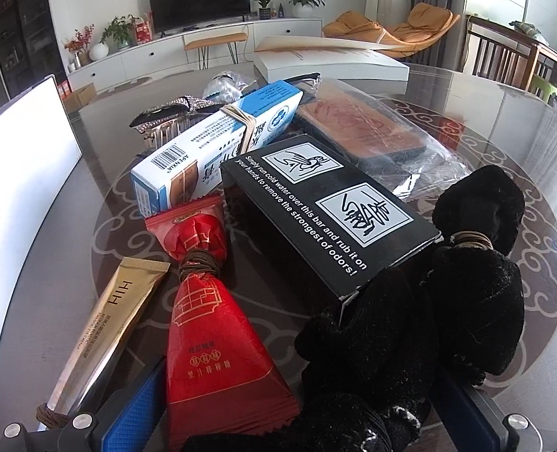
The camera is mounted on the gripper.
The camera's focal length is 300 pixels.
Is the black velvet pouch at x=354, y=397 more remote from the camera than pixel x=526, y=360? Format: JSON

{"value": false}

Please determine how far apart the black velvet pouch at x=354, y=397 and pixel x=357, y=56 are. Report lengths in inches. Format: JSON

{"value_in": 17.6}

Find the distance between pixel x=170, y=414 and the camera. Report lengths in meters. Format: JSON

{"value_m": 0.075}

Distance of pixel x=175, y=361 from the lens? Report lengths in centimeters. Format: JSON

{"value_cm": 8.5}

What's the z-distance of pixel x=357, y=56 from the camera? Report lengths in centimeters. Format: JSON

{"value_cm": 38.1}

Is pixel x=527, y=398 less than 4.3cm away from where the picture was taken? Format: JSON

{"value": false}

